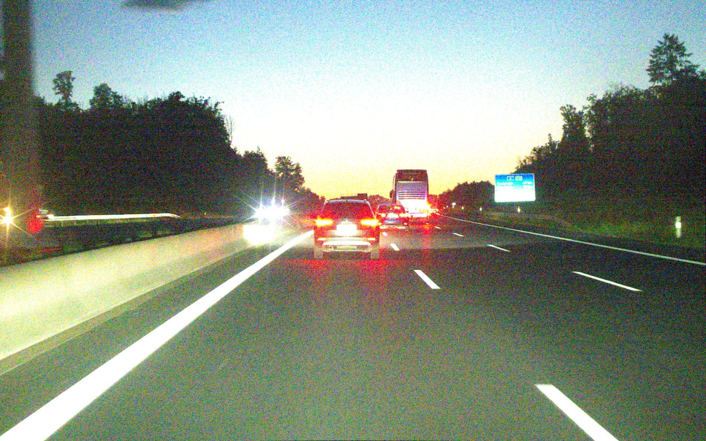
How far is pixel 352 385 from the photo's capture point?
10.6m

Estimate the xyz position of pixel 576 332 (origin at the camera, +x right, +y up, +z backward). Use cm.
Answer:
(272, -140, -1518)

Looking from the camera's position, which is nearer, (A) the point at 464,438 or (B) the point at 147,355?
(A) the point at 464,438

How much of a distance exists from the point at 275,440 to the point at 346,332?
681 centimetres

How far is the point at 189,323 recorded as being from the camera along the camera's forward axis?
15748 mm

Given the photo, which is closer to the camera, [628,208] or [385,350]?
[385,350]

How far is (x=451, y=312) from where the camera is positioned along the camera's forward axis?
1773 centimetres

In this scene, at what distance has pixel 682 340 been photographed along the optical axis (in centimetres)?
1433

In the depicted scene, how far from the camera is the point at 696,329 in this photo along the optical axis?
15800 mm

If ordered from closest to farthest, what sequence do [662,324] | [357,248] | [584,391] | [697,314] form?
[584,391] < [662,324] < [697,314] < [357,248]

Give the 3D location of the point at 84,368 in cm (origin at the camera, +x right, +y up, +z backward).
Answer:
(-242, -138, -1149)

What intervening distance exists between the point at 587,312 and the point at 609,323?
1350 millimetres

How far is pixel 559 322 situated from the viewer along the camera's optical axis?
16.4 meters

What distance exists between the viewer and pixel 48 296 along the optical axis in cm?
1399

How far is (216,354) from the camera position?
41.6 ft

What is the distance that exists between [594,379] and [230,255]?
21867 mm

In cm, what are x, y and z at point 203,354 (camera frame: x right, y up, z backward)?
(-148, -139, -1268)

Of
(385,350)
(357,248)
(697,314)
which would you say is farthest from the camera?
(357,248)

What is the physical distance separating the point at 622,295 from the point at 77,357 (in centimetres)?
1175

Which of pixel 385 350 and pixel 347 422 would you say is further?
pixel 385 350

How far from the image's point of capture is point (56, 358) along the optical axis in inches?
478

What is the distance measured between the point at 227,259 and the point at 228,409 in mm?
22159

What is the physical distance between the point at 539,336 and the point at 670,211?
5131cm
